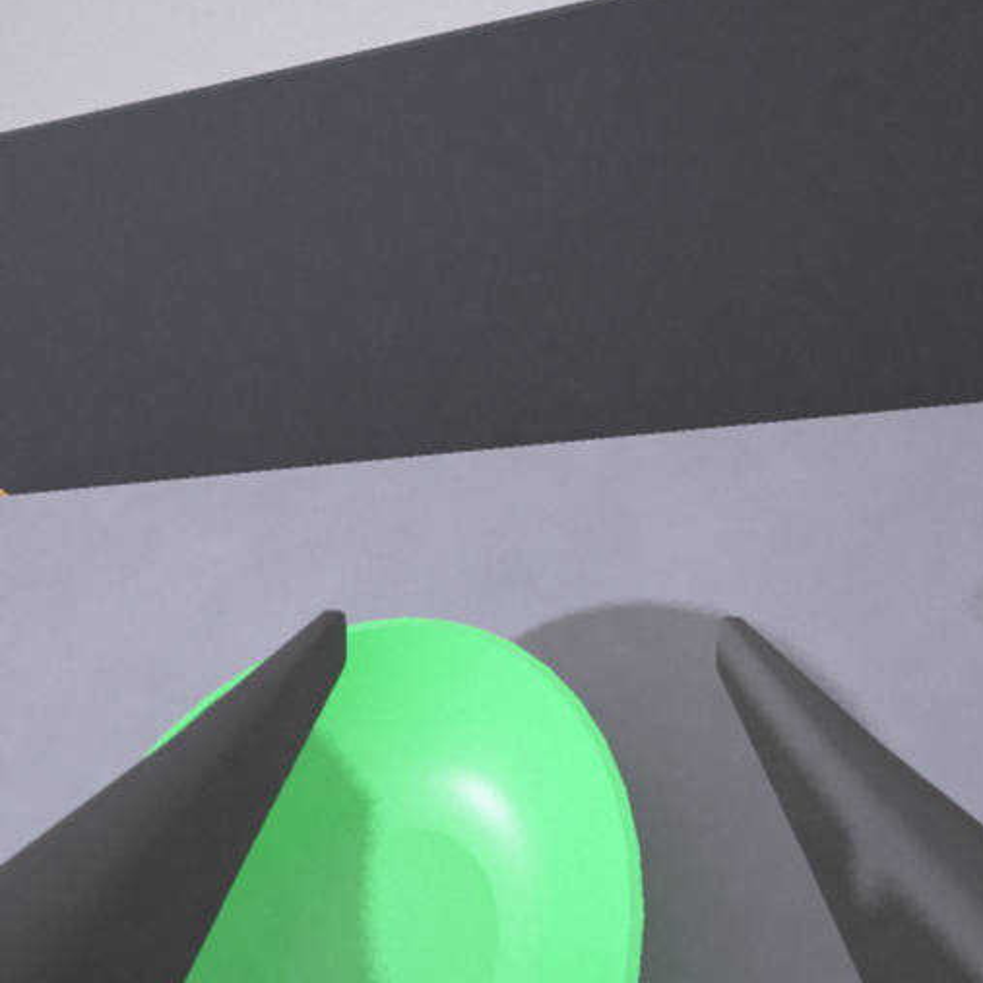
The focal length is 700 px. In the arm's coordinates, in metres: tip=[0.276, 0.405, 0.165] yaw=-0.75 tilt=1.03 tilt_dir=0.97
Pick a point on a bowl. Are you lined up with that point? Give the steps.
Bowl: at (437, 828)
Where the gripper would land if it went straight down: (593, 797)
Offset right in the image ≈ -0.058 m
Offset up in the image ≈ 0.008 m (as if seen from straight overhead; perspective puts the point's pixel below the landing spot)
Image right, in the arm's axes = (cos(yaw), sin(yaw)) = (cos(-0.75), sin(-0.75)) = (0.732, -0.682)
Image up, in the arm's axes = (-sin(yaw), cos(yaw)) = (0.682, 0.732)
Move = offset right * image right + offset up * image up = -0.058 * (0.732, -0.682) + 0.008 * (0.682, 0.732) = (-0.037, 0.045) m
New position = tip + move = (0.276, 0.405) + (-0.037, 0.045) = (0.239, 0.450) m
Length of the move = sqrt((-0.037)^2 + 0.045^2) = 0.058 m
Lined up (within 0.02 m)? 0.058 >= 0.02, so no
